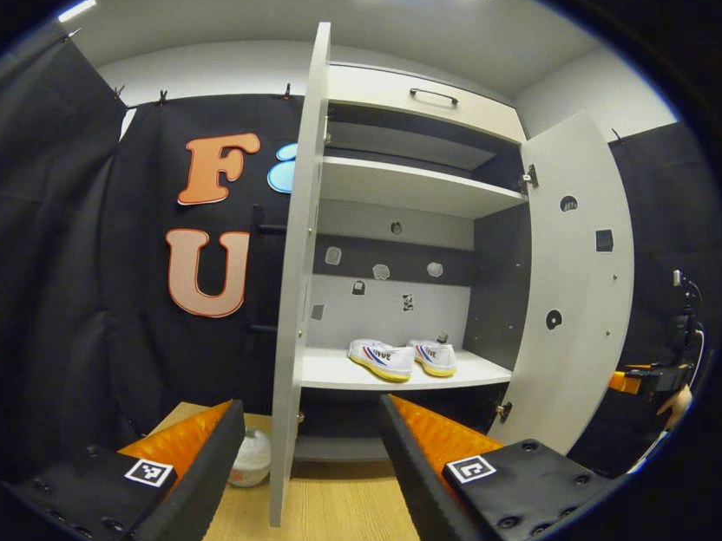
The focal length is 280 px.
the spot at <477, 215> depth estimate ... 77.1 cm
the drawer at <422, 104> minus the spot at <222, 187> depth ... -32.6 cm
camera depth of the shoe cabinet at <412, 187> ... 59.1 cm
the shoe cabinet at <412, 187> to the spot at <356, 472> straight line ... 76.8 cm
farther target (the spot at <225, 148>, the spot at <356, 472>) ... the spot at <225, 148>
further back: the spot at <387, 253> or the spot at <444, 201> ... the spot at <387, 253>
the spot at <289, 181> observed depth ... 87.6 cm
